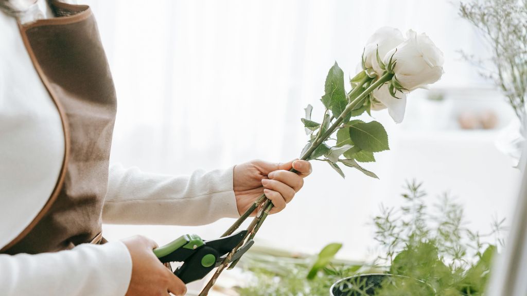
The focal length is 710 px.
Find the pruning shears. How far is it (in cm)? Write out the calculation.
Pixel: (200, 254)
Edges: (161, 261), (253, 242)
Span in the image = sqrt((253 - 161)**2 + (261 - 242)**2) = 94 px
True span ~ 13.3 cm
Depth = focal length * true span / span in the image = 710 * 13.3 / 94 = 100.5 cm
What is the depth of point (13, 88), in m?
0.97
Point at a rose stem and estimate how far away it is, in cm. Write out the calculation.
Pixel: (262, 196)
Edges: (226, 235), (368, 77)
Span in the image = sqrt((368 - 226)**2 + (235 - 77)**2) = 212 px
True span ~ 32.9 cm
Depth = focal length * true span / span in the image = 710 * 32.9 / 212 = 110.2 cm
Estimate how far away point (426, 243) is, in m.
0.89
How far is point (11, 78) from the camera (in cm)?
97.2
